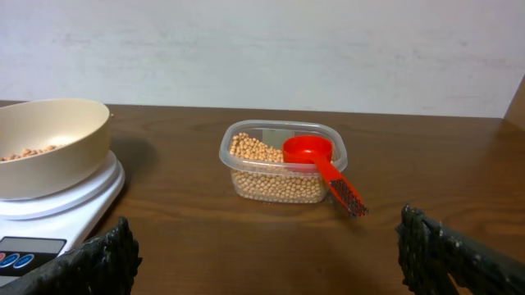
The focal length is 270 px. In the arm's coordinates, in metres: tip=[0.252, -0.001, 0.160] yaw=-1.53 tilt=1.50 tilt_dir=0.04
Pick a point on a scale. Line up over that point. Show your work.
Scale: at (47, 222)
Where the gripper would land: below the image
Offset right in the image ~ -0.227 m
Offset up in the image ~ 0.145 m
Image right, in the arm's axes = (cos(yaw), sin(yaw)) = (cos(-1.53), sin(-1.53)) = (0.041, -0.999)
Image up, in the arm's axes = (-sin(yaw), cos(yaw)) = (0.999, 0.041)
Move = offset right * image right + offset up * image up = -0.227 * (0.041, -0.999) + 0.145 * (0.999, 0.041) = (0.136, 0.233) m
New position = tip + move = (0.252, -0.001) + (0.136, 0.233) = (0.388, 0.232) m
Distance to move = sqrt(0.136**2 + 0.233**2) = 0.270 m
Lined up to begin with (within 0.02 m)? 0.270 >= 0.02, so no
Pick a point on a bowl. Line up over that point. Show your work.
Bowl: at (66, 122)
Where the gripper would land: below the image
Offset right in the image ~ -0.279 m
Offset up in the image ~ 0.286 m
Image right, in the arm's axes = (cos(yaw), sin(yaw)) = (cos(-1.53), sin(-1.53)) = (0.041, -0.999)
Image up, in the arm's axes = (-sin(yaw), cos(yaw)) = (0.999, 0.041)
Move = offset right * image right + offset up * image up = -0.279 * (0.041, -0.999) + 0.286 * (0.999, 0.041) = (0.274, 0.290) m
New position = tip + move = (0.252, -0.001) + (0.274, 0.290) = (0.526, 0.289) m
Distance to move = sqrt(0.274**2 + 0.290**2) = 0.399 m
Lined up to begin with (within 0.02 m)? 0.399 >= 0.02, so no
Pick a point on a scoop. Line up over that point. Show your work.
Scoop: at (307, 148)
Where the gripper would land: below the image
Offset right in the image ~ 0.066 m
Offset up in the image ~ 0.251 m
Image right, in the arm's axes = (cos(yaw), sin(yaw)) = (cos(-1.53), sin(-1.53)) = (0.041, -0.999)
Image up, in the arm's axes = (-sin(yaw), cos(yaw)) = (0.999, 0.041)
Move = offset right * image right + offset up * image up = 0.066 * (0.041, -0.999) + 0.251 * (0.999, 0.041) = (0.253, -0.056) m
New position = tip + move = (0.252, -0.001) + (0.253, -0.056) = (0.505, -0.057) m
Distance to move = sqrt(0.253**2 + (-0.056)**2) = 0.259 m
Lined up to begin with (within 0.02 m)? 0.259 >= 0.02, so no
